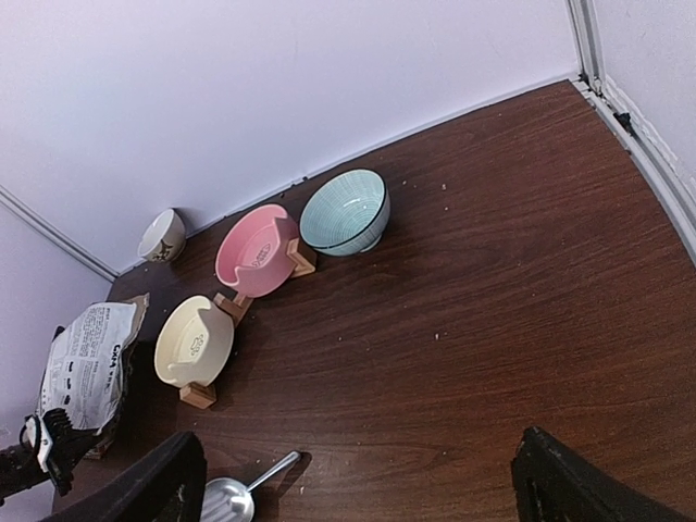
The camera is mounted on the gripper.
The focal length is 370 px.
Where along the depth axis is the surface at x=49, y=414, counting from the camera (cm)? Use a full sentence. The surface at x=49, y=414 lies at roughly 30.2 cm from the camera.
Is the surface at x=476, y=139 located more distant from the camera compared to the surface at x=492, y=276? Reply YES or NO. YES.
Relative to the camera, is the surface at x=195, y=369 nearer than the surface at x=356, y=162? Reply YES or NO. YES.
